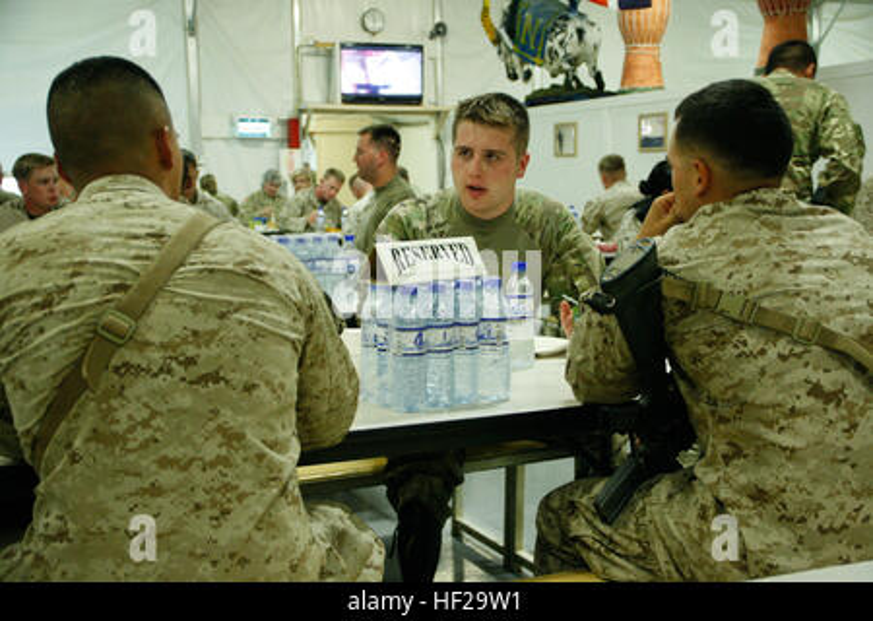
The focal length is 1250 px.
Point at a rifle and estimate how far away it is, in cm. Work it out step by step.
Pixel: (656, 381)
Opposite edges: (617, 517), (637, 241)
Apparent size = √((637 − 617)² + (517 − 241)²) = 277 px
True size ≈ 49.3 cm
Distance = focal length × true size / apparent size = 1250 × 49.3 / 277 = 222.5 cm
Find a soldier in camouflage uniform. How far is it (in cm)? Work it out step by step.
Pixel: (497, 233)
Opposite edges: (412, 579), (517, 101)
Apparent size = √((517 − 412)² + (579 − 101)²) = 489 px
True size ≈ 122.6 cm
Distance = focal length × true size / apparent size = 1250 × 122.6 / 489 = 313.4 cm
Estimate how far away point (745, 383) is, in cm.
206.8
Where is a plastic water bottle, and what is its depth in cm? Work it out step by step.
Pixel: (466, 344)
Opposite edges: (466, 280), (466, 404)
Apparent size = 404 − 280 = 124 px
True size ≈ 23.1 cm
Distance = focal length × true size / apparent size = 1250 × 23.1 / 124 = 232.9 cm
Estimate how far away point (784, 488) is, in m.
2.029
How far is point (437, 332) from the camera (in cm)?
228.3
